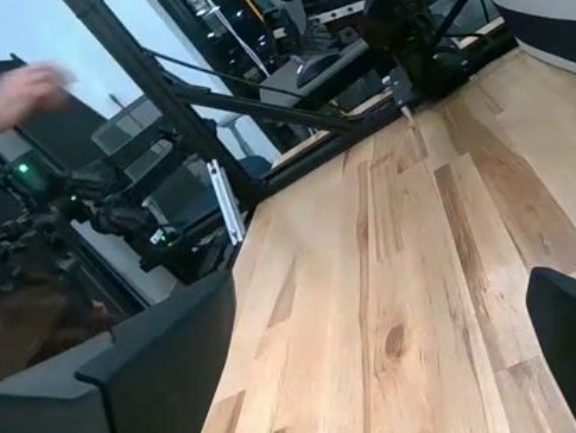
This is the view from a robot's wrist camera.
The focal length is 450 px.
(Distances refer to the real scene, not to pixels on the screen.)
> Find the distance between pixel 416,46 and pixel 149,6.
About 336.7 cm
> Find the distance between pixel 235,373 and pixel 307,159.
About 41.9 cm
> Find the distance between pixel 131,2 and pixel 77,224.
About 313.7 cm
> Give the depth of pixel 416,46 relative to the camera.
About 63.5 cm
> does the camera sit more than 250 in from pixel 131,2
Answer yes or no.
No
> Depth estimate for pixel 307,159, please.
About 77.4 cm
